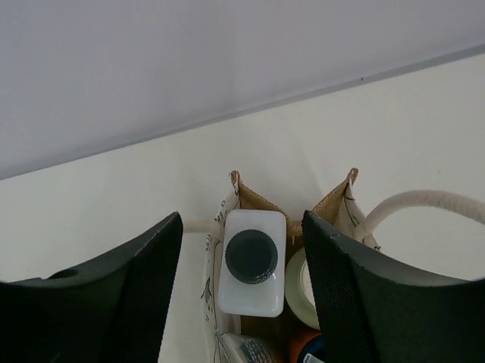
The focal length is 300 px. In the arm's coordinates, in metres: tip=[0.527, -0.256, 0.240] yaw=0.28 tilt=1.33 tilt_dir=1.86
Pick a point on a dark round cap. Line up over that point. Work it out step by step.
Dark round cap: pixel (251, 261)
Spot straight below the gripper: (248, 244)
Offset right in the picture: about 0.002 m
Offset up in the picture: about -0.011 m
Picture right, in the arm's axes = (cos(yaw), sin(yaw)) = (cos(0.28), sin(0.28)) = (0.961, 0.276)
Picture up, in the arm's axes = (-sin(yaw), cos(yaw)) = (-0.276, 0.961)
Move = offset right * picture right + offset up * picture up = 0.002 * (0.961, 0.276) + (-0.011) * (-0.276, 0.961) = (0.005, -0.010) m
New position = tip + move = (0.527, -0.256) + (0.005, -0.010) = (0.532, -0.266) m
Length of the move = sqrt(0.005^2 + (-0.010)^2) = 0.011 m
Lined up before the move (within 0.02 m)? 0.011 < 0.02, so yes
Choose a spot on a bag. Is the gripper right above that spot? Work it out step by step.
Bag: pixel (333, 203)
Spot straight below the gripper: (248, 244)
Offset right in the picture: about 0.069 m
Offset up in the picture: about 0.042 m
Picture right, in the arm's axes = (cos(yaw), sin(yaw)) = (cos(0.28), sin(0.28)) = (0.961, 0.276)
Picture up, in the arm's axes = (-sin(yaw), cos(yaw)) = (-0.276, 0.961)
Move = offset right * picture right + offset up * picture up = 0.069 * (0.961, 0.276) + 0.042 * (-0.276, 0.961) = (0.055, 0.059) m
New position = tip + move = (0.527, -0.256) + (0.055, 0.059) = (0.582, -0.197) m
Length of the move = sqrt(0.055^2 + 0.059^2) = 0.081 m
Lined up (within 0.02 m)? 0.081 >= 0.02, so no
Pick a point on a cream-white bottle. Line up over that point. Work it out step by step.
Cream-white bottle: pixel (301, 287)
Spot straight below the gripper: (248, 244)
Offset right in the picture: about 0.036 m
Offset up in the picture: about -0.025 m
Picture right, in the arm's axes = (cos(yaw), sin(yaw)) = (cos(0.28), sin(0.28)) = (0.961, 0.276)
Picture up, in the arm's axes = (-sin(yaw), cos(yaw)) = (-0.276, 0.961)
Move = offset right * picture right + offset up * picture up = 0.036 * (0.961, 0.276) + (-0.025) * (-0.276, 0.961) = (0.041, -0.014) m
New position = tip + move = (0.527, -0.256) + (0.041, -0.014) = (0.568, -0.270) m
Length of the move = sqrt(0.041^2 + (-0.014)^2) = 0.043 m
Lined up before the move (within 0.02 m)? 0.043 >= 0.02, so no
